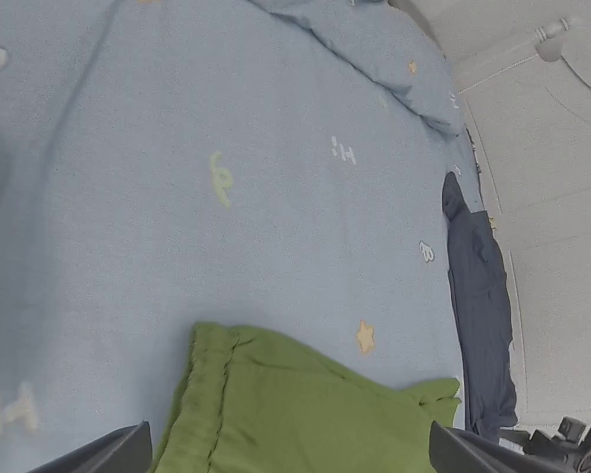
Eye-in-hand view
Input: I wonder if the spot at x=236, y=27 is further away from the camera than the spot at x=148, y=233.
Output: yes
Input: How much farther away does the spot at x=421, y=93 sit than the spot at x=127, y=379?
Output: 0.470 m
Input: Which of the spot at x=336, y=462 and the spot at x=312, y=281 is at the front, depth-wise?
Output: the spot at x=336, y=462
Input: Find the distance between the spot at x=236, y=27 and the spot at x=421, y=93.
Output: 0.458 m
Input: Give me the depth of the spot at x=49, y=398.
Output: 0.129 m
